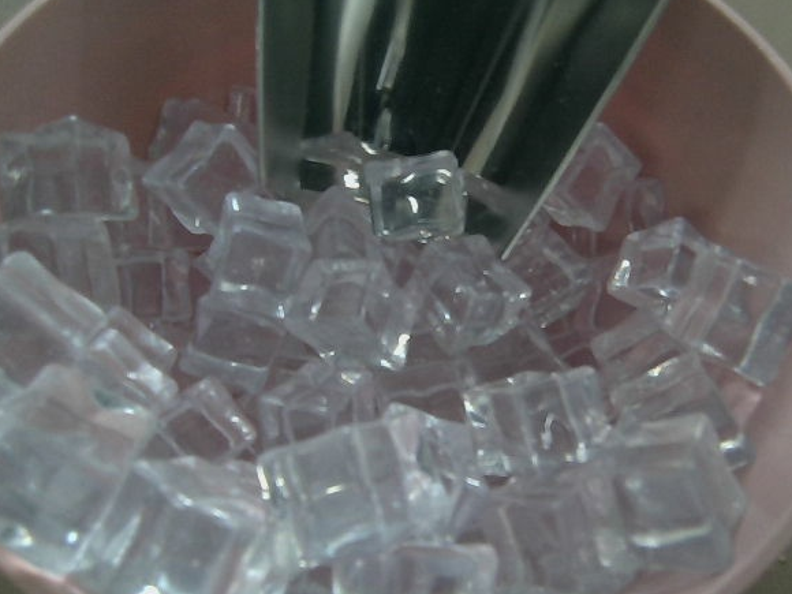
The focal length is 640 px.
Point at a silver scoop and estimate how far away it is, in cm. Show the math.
Pixel: (490, 63)
Opposite edges: (260, 108), (601, 108)
Size in pixels = 601 − 260 = 341 px
Physical size ≈ 8.7 cm
Depth = focal length × physical size / size in pixels = 640 × 8.7 / 341 = 16.3 cm
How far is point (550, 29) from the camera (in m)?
0.163
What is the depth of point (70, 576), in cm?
9.6
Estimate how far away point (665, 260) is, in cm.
17.1
